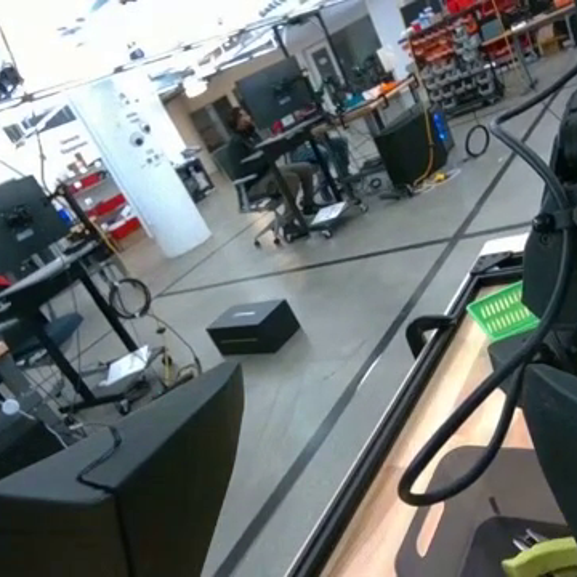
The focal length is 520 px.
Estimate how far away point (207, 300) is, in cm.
414.7
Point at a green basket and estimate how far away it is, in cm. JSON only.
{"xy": [500, 313], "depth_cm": 69.6}
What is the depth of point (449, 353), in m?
0.72
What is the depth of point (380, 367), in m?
2.34
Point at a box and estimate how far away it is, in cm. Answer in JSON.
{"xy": [255, 327], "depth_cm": 293.9}
